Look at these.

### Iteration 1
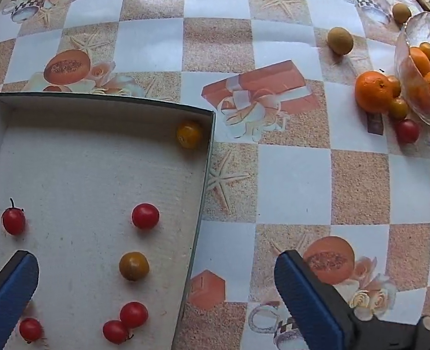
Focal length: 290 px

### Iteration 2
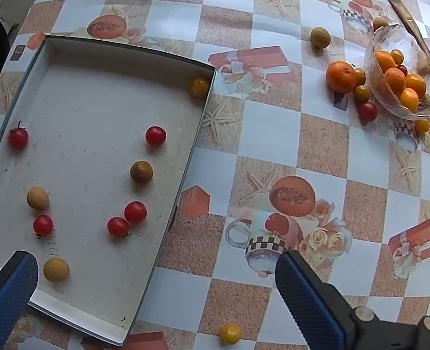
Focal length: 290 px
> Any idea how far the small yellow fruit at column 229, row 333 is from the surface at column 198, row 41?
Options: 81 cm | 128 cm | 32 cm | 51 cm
32 cm
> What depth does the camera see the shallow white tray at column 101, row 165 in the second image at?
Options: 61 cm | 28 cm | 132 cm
28 cm
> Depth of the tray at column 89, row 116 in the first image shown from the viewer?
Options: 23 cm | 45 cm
23 cm
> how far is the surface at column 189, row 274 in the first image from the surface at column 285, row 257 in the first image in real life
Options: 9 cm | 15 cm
9 cm
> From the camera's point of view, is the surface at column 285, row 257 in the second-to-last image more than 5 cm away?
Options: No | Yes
Yes
